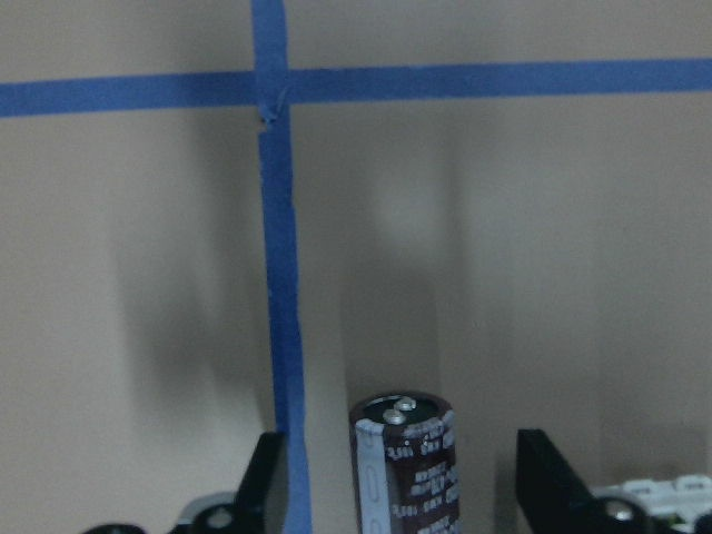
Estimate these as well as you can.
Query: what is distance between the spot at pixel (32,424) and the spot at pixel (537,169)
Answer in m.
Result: 0.178 m
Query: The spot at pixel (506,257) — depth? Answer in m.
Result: 0.160 m
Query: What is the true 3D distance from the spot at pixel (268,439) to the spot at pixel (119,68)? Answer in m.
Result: 0.118 m
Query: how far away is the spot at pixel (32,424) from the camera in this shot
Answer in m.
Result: 0.163 m
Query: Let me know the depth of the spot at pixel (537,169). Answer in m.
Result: 0.157 m
